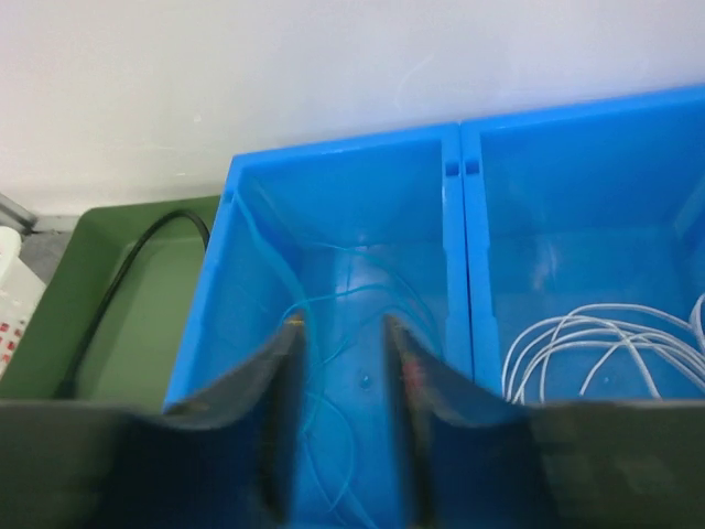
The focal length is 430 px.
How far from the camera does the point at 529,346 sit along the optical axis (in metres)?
0.279

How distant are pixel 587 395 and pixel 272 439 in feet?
0.812

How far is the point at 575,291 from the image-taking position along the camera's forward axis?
0.956 ft

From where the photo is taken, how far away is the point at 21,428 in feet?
0.109

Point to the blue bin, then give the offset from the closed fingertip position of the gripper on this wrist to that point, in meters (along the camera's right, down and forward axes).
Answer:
[342, 143], offset (-0.003, -0.098, 0.123)

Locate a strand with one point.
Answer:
(275, 248)

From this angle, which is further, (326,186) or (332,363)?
(332,363)

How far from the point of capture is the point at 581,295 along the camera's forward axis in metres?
0.289

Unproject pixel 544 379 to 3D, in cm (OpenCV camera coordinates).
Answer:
(12.2, 7.2, 26.9)

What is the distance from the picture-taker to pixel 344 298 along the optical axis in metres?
0.340

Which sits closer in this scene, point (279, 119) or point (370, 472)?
point (370, 472)

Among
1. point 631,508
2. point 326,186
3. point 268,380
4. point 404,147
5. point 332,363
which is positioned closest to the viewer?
point 631,508

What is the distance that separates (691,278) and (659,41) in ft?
0.481

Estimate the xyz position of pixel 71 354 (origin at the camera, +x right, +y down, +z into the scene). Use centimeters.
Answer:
(-25.0, 7.9, 38.1)

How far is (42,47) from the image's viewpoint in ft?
0.975

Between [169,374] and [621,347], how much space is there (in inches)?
13.09

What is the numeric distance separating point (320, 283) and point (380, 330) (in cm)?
6.6

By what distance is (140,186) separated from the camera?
43.4 centimetres

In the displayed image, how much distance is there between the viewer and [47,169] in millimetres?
438
